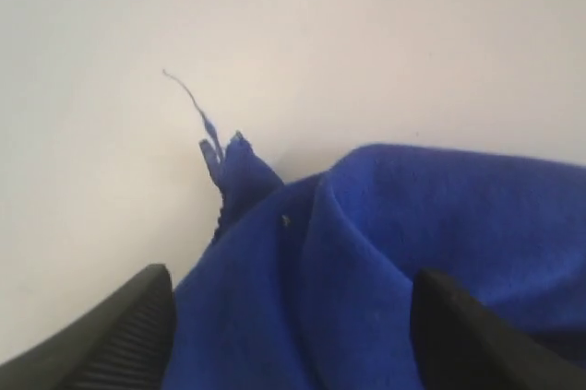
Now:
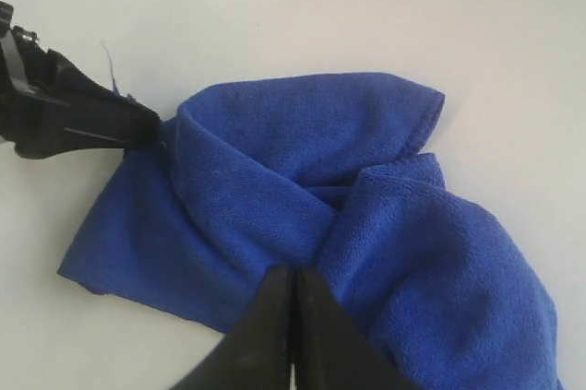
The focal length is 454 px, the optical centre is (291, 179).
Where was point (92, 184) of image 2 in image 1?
[168, 231]
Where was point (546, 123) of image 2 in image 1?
out of view
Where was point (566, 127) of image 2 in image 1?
out of view
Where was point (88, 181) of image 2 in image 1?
[163, 224]
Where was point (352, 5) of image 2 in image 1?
out of view
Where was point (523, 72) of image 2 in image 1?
out of view
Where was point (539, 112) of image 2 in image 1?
out of view
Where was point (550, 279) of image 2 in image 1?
out of view
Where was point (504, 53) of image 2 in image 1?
out of view
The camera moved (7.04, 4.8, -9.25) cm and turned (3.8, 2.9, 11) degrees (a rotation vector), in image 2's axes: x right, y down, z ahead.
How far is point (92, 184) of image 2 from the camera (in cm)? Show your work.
In image 1: (168, 231)
Lens distortion: small
Corrected for the turn = (168, 231) rotated by (-3.8, -2.9, -11) degrees = (157, 288)
Shift in y = 288 - 184 = 104 px
Pixels from centre = 288 - 179 = 109 px
Depth = (focal length * move down - pixels from centre * move ahead) / shift = (454 * 4.8 - 109 * (-9.25)) / 104 = (2179.2 - (-1008.25)) / 104 = 3187.45 / 104 = 30.6 cm
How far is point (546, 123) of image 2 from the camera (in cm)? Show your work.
In image 1: out of view, so can't triangulate
Depth by eye ≈ 27.2 cm
